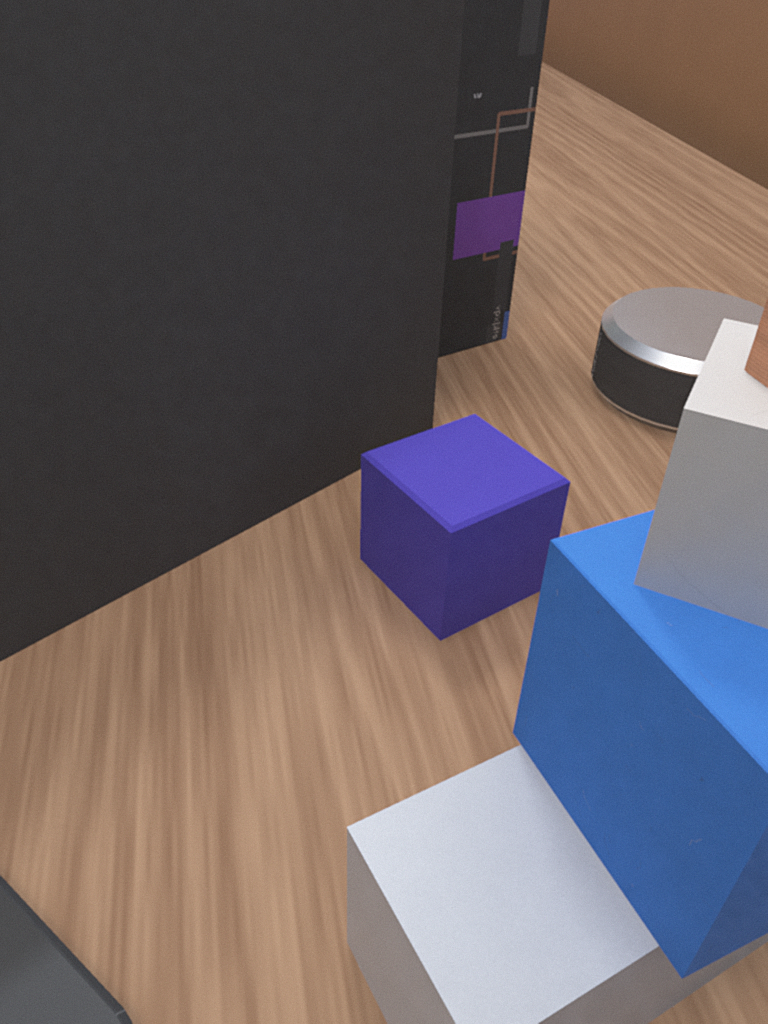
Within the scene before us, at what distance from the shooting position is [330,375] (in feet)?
0.972

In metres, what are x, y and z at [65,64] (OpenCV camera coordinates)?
(-0.071, -0.100, 0.187)

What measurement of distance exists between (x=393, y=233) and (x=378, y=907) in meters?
0.213

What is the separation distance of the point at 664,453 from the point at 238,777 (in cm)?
22.3

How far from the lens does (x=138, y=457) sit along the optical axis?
25.2 cm

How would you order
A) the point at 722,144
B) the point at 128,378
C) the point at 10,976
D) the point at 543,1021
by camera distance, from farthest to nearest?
the point at 722,144, the point at 128,378, the point at 10,976, the point at 543,1021

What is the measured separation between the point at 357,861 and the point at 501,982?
3.4 centimetres

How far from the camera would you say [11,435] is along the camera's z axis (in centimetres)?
21.9

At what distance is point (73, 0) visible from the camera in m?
0.182

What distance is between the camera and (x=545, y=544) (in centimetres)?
26.6

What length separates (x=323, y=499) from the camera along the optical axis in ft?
1.044

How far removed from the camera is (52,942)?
179 millimetres

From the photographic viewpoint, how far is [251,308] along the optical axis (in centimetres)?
25.7

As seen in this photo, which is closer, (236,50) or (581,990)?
(581,990)

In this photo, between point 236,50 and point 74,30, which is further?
point 236,50

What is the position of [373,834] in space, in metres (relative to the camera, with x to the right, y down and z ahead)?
(-0.002, 0.061, 0.159)

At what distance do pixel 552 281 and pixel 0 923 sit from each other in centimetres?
42.2
